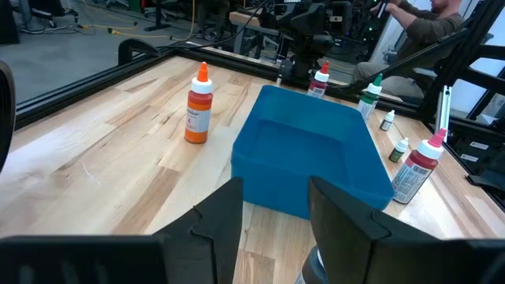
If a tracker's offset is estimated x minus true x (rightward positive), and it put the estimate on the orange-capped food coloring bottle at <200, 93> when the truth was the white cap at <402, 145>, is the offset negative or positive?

Negative

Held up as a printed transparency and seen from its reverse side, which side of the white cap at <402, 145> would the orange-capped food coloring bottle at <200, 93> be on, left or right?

Right

